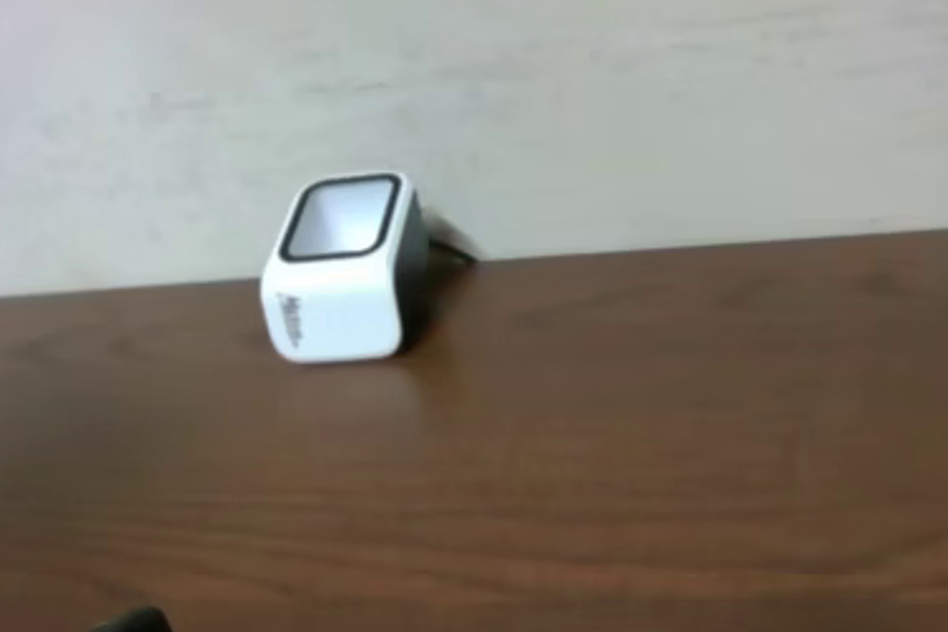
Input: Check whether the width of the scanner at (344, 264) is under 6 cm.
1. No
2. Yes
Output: 1. No
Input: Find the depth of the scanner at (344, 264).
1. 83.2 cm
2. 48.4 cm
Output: 2. 48.4 cm
